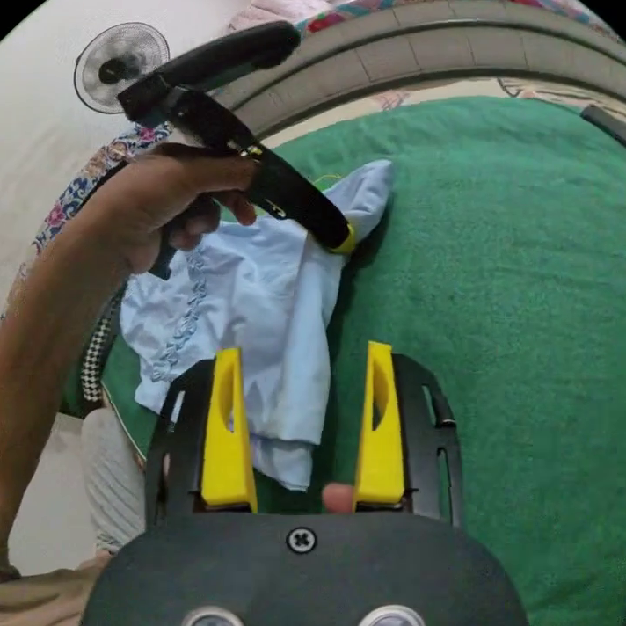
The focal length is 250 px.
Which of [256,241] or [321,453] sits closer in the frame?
[321,453]

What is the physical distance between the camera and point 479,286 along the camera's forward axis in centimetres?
18.8

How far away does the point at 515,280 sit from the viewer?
17.2 cm

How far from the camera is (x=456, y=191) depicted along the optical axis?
0.824 feet

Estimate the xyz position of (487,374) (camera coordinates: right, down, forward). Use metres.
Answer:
(0.129, 0.041, 0.152)

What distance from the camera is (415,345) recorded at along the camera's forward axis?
0.638ft

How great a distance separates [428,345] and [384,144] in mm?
377

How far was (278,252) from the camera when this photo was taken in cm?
36.5

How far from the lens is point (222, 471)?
0.059m

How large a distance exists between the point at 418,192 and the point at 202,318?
1.199 ft

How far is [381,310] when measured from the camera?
0.229 meters

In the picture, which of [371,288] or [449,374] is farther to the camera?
[371,288]

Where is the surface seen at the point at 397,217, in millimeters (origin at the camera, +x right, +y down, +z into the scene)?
(99, -115, 277)

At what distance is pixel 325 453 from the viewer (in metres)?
0.189

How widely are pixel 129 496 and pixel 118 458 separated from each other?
0.093m

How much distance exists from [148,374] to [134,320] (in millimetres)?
222

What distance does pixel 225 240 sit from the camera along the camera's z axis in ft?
1.427

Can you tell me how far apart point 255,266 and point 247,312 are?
80mm

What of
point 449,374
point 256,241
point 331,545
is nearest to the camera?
point 331,545

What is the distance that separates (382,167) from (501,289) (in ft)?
0.660

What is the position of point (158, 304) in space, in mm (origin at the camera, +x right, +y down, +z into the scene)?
(-352, -29, 505)

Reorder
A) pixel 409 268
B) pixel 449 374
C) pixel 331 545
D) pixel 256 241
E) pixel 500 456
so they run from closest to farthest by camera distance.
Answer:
pixel 331 545, pixel 500 456, pixel 449 374, pixel 409 268, pixel 256 241

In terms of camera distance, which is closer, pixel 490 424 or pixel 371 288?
pixel 490 424
